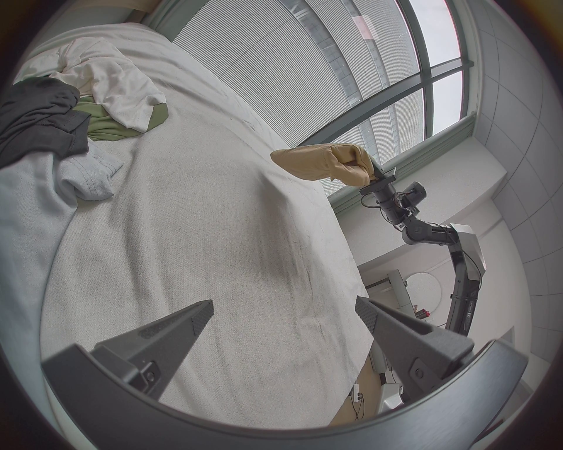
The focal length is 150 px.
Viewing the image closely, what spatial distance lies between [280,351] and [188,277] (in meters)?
0.178

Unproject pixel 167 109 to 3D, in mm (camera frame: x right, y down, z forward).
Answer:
(-223, -230, 208)

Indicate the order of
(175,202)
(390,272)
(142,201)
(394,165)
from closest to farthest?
1. (142,201)
2. (175,202)
3. (394,165)
4. (390,272)

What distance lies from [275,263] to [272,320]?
109 millimetres

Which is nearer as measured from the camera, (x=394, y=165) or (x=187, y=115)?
(x=187, y=115)

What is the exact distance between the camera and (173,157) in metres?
0.202

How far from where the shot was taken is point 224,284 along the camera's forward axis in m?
0.189

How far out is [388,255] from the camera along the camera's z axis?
5.659ft

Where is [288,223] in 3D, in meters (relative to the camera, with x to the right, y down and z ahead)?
(0.021, -0.005, 0.423)

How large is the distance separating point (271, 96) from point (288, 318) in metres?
1.303

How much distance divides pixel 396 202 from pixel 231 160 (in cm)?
43.7

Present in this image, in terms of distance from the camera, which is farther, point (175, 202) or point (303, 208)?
point (303, 208)

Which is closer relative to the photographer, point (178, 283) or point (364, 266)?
point (178, 283)

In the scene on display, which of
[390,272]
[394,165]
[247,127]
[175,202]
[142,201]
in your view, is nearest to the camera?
[142,201]

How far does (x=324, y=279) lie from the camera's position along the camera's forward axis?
17.25 inches

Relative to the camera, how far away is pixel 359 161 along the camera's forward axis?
0.298m

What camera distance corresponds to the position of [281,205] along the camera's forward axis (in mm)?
448

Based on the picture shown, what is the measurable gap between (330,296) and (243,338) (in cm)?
32.3

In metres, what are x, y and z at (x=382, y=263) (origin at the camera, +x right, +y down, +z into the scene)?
(1.580, 0.596, 2.046)

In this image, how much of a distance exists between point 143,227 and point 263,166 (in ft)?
1.308

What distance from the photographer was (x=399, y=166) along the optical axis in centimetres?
143.9

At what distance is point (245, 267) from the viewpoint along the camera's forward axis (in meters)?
0.233

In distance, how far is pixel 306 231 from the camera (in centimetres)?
51.0
